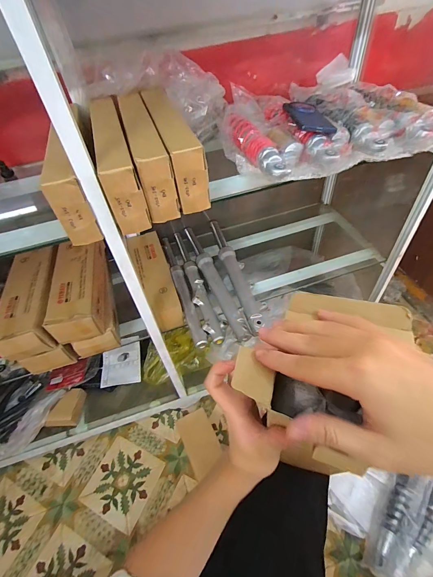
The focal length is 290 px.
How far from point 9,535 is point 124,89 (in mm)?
1303

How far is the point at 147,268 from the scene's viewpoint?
84.0 centimetres

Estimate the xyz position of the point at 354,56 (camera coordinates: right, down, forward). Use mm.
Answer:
(366, -614, 767)

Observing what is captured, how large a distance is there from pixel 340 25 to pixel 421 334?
3.666 feet

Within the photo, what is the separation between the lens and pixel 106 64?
58.9cm

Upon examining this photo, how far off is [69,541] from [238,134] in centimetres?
123.4

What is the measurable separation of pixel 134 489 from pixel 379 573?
2.348ft

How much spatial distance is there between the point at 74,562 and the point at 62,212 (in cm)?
102.1

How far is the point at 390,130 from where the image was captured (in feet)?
1.95

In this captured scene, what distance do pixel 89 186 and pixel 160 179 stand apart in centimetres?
10.7

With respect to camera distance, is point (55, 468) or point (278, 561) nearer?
point (278, 561)

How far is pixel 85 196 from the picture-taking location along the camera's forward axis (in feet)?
1.44

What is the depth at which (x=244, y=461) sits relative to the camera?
0.30m

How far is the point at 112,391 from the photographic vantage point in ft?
3.47

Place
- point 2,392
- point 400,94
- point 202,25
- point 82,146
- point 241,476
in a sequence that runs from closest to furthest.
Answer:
point 241,476 → point 82,146 → point 400,94 → point 202,25 → point 2,392

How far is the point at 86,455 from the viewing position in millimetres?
1029

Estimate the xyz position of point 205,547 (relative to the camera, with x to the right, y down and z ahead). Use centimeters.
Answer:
(-1.3, 32.0, 35.8)

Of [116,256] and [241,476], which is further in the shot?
[116,256]

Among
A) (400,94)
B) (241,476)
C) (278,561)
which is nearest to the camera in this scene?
(241,476)

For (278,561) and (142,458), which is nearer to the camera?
(278,561)

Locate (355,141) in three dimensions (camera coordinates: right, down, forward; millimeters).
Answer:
(281, -297, 586)

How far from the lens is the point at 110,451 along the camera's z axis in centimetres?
103.5

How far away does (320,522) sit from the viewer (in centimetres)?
51.2
